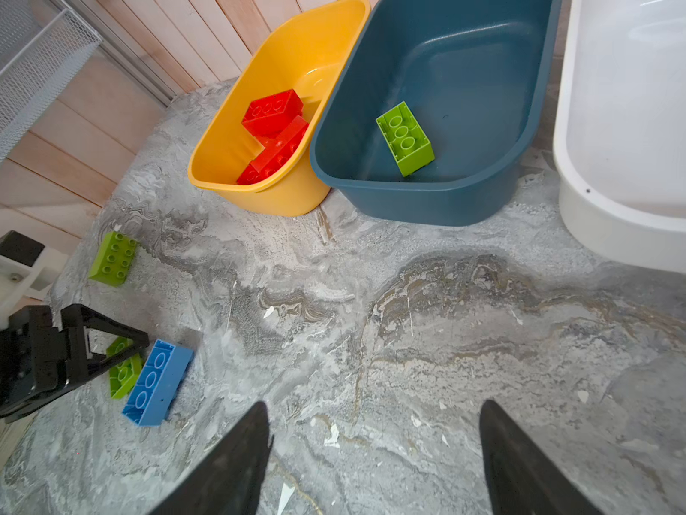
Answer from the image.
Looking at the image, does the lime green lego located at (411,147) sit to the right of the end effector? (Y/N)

Y

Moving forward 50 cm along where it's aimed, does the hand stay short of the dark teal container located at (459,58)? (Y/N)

N

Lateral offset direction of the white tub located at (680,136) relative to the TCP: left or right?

In the photo, the white tub located at (680,136) is found to the right of the gripper.

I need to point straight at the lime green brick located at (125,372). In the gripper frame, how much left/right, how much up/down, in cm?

To line the gripper up with the lime green brick located at (125,372) in its own frame, it should move 26.9 cm left and 15.5 cm down.

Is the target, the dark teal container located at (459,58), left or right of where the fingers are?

The lateral correction needed for the dark teal container located at (459,58) is to the right.

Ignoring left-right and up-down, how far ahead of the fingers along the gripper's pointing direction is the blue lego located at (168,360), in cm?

The forward distance from the fingertips along the gripper's axis to the blue lego located at (168,360) is 13.4 cm.

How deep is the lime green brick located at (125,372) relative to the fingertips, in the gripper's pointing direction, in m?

Counting only the direction the gripper points, the lime green brick located at (125,372) is ahead of the jaw tips by 0.157 m.

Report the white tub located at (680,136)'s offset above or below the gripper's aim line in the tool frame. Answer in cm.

The TCP, moving up or down in the end effector's frame to center on the white tub located at (680,136), needs to go 6.7 cm up.

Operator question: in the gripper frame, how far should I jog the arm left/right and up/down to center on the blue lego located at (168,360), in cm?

To line the gripper up with the blue lego located at (168,360) in its own frame, it should move 19.5 cm left and 11.4 cm down.

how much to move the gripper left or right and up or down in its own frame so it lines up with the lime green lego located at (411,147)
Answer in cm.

Aligning the claw with the lime green lego located at (411,147) in the end effector's frame takes 2.8 cm right and 5.3 cm up.

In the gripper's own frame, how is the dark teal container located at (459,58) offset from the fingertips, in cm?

The hand-frame displacement from the fingertips to the dark teal container located at (459,58) is 8.8 cm right, 12.6 cm up and 30.4 cm forward.

